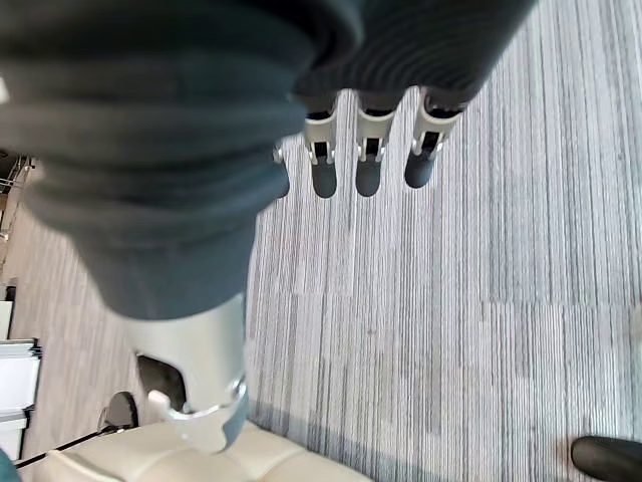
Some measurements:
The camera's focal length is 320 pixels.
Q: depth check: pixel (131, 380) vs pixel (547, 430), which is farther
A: pixel (131, 380)
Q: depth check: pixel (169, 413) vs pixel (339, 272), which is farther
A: pixel (339, 272)
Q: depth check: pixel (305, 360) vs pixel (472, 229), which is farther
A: pixel (305, 360)
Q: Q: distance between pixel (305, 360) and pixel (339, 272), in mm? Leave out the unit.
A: 256
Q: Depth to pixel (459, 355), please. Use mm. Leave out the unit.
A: 611
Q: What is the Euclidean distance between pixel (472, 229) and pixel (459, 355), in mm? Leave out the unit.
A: 248
